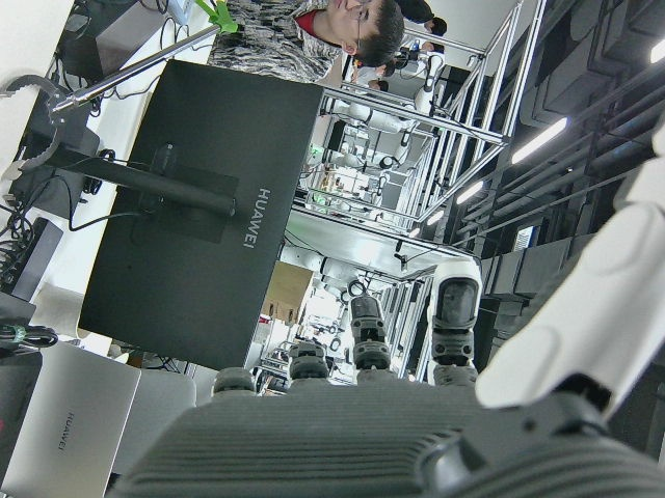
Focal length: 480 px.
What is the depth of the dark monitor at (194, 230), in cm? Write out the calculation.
Physical size ≈ 53.3 cm
Edge pixels: (157, 352), (243, 72)
Size in the image = √((243 − 157)² + (352 − 72)²) = 293 px
Depth = focal length × physical size / size in the image = 480 × 53.3 / 293 = 87.3 cm
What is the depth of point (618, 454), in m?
0.081
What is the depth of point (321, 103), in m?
0.858
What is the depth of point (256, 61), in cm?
159.6
